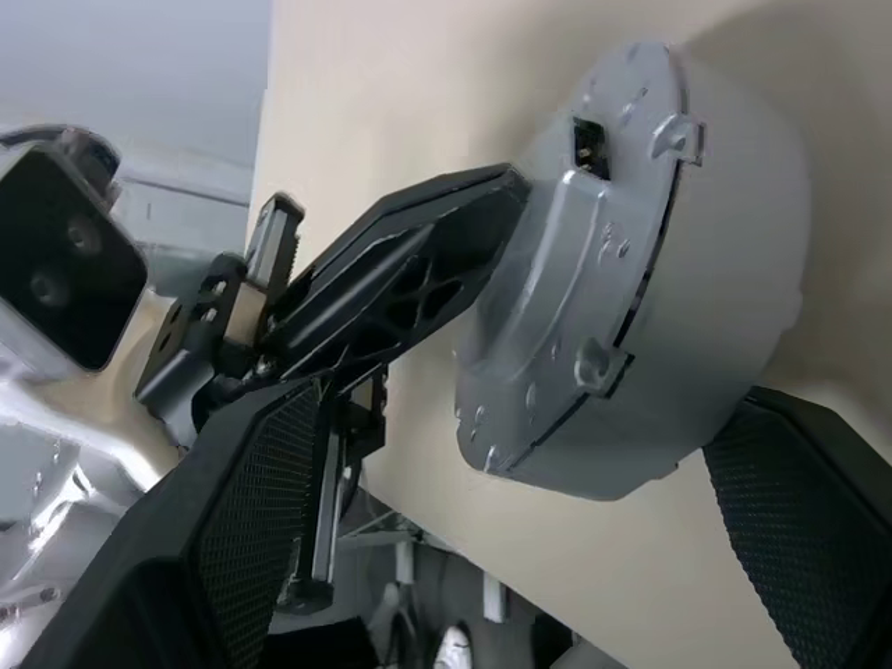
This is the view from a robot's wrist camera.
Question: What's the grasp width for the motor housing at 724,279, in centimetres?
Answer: 5.0 cm

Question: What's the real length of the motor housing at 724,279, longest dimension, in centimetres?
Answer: 7.2 cm

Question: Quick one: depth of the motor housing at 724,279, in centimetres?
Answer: 7.5 cm

